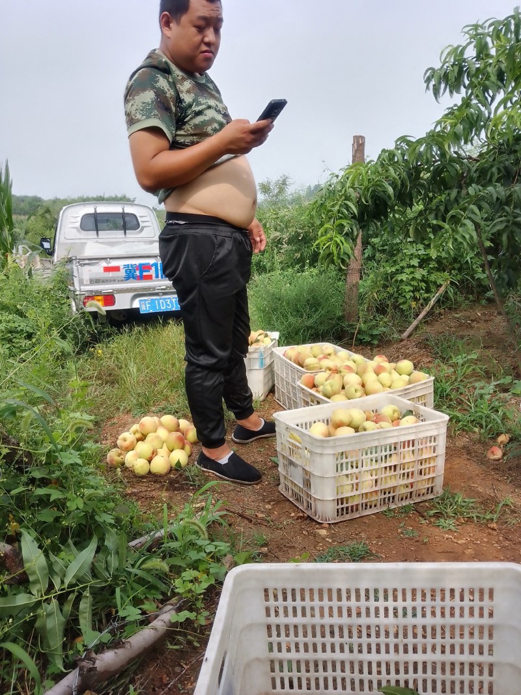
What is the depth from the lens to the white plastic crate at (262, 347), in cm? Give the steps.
Opposite edges: (259, 330), (259, 369)
Real span across the view: about 28.9 cm
Apparent span = 369 - 330 = 39 px
Focal length: about 530 px
Depth = focal length * real span / apparent span = 530 * 28.9 / 39 = 392.7 cm
